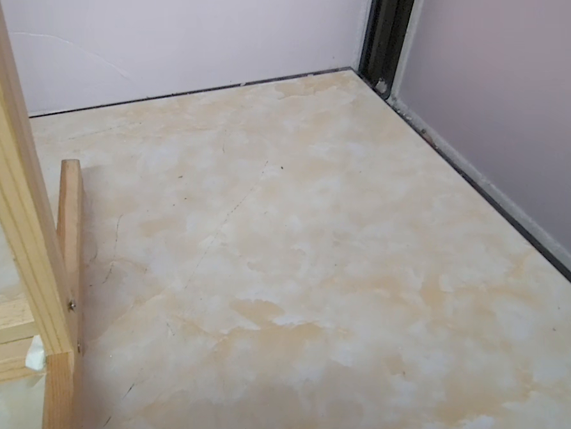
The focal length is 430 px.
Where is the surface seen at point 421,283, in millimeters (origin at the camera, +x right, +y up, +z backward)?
(76, -38, -261)

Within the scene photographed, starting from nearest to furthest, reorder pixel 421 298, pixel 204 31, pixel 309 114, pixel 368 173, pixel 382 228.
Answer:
1. pixel 421 298
2. pixel 382 228
3. pixel 368 173
4. pixel 309 114
5. pixel 204 31

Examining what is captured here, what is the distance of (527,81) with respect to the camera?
377 mm

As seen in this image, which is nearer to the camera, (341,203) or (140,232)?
(140,232)

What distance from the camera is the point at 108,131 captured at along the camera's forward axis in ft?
1.166

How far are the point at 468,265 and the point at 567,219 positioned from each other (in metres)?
0.129

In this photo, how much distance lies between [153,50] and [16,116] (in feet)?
1.058

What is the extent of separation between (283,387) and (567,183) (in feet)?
0.901

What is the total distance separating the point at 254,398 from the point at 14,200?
130 millimetres

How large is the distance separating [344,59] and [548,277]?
322 millimetres

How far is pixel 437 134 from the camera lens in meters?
0.459

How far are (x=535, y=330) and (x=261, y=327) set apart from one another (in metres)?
0.144

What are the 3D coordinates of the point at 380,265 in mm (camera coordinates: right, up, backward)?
(55, -29, -269)

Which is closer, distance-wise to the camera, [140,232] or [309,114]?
[140,232]

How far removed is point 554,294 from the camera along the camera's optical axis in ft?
0.868

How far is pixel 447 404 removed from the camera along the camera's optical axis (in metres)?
0.207

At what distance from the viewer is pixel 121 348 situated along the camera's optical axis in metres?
0.205

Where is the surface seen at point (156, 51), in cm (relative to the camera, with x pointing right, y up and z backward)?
(-12.9, 14.8, -42.2)

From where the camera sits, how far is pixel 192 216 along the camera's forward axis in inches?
11.24

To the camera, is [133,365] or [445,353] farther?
[445,353]

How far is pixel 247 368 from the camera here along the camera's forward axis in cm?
20.8

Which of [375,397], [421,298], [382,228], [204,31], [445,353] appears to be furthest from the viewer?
[204,31]

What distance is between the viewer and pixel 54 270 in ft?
0.509
